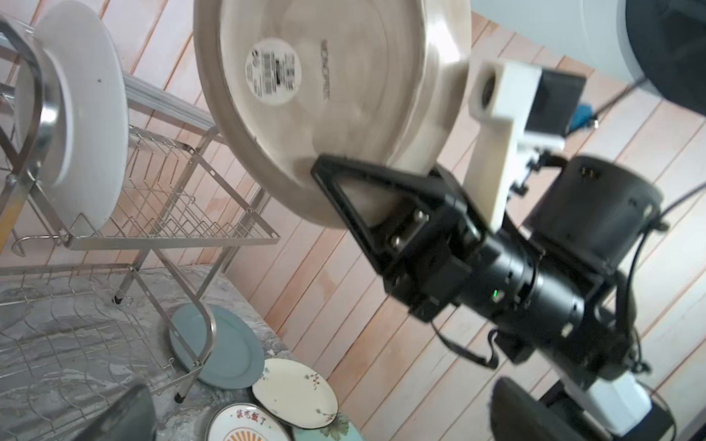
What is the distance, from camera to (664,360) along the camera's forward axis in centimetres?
69.6

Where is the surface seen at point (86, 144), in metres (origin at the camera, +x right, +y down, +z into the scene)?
(-0.217, -0.058, 0.254)

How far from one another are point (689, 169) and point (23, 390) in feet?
3.78

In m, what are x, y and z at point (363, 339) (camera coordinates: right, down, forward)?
(0.022, 0.292, 0.920)

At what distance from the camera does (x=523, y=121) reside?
0.19 m

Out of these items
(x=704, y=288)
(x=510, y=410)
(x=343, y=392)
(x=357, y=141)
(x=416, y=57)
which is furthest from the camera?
(x=343, y=392)

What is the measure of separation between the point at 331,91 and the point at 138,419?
0.17 metres

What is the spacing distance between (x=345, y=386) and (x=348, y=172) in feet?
2.76

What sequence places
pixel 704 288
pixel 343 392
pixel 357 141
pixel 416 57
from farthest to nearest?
1. pixel 343 392
2. pixel 704 288
3. pixel 357 141
4. pixel 416 57

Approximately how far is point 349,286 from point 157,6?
72.0 cm

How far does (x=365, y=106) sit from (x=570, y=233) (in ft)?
0.52

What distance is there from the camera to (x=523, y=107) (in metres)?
0.19

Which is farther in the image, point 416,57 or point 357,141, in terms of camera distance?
point 357,141

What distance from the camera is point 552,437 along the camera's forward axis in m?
0.08

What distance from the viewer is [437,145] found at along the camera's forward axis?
0.687 ft

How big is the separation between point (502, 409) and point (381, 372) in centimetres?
86.8

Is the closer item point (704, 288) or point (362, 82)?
point (362, 82)

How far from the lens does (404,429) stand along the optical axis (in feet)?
2.87

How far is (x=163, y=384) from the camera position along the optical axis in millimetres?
575

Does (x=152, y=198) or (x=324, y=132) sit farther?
(x=152, y=198)

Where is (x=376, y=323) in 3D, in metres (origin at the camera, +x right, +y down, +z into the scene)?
(0.056, 0.250, 0.914)

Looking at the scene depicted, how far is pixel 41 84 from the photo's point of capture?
0.770 feet

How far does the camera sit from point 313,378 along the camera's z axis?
80.9 cm
